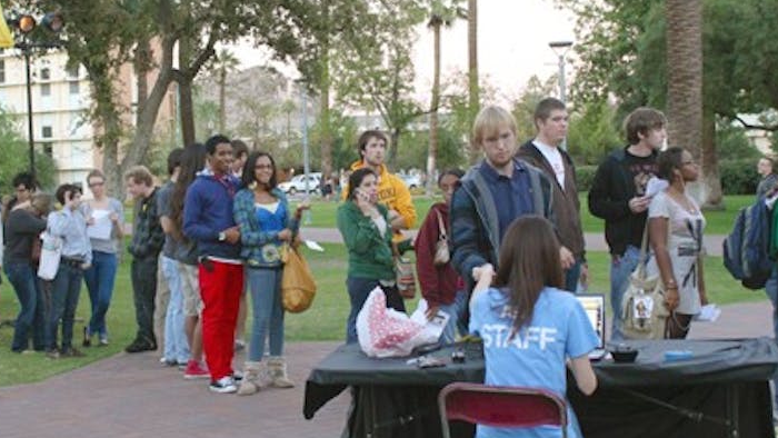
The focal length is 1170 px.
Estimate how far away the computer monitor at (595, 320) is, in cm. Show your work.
Edges: (580, 294), (601, 347)
Actual span ≈ 27.0 cm
Span in pixels = √((601 - 580)² + (347 - 294)²) = 57 px
Depth = focal length · actual span / span in pixels = 1170 · 27.0 / 57 = 554.2 cm
